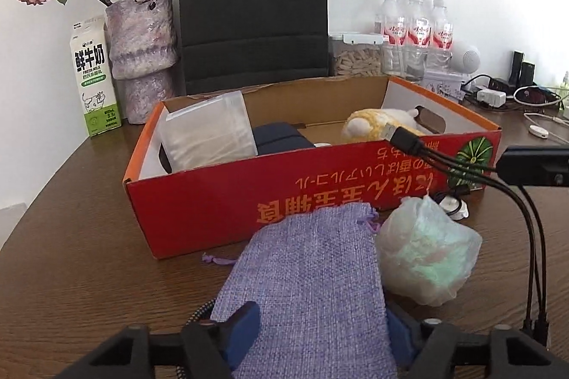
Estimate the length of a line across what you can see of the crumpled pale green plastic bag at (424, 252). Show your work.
Real size ≈ 5.4 cm
Opposite edges: (394, 293), (451, 218)
Size in pixels = sqrt((451 - 394)^2 + (293 - 218)^2) = 94 px
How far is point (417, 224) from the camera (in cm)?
16.2
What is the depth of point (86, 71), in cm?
41.6
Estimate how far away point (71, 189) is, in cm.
32.8
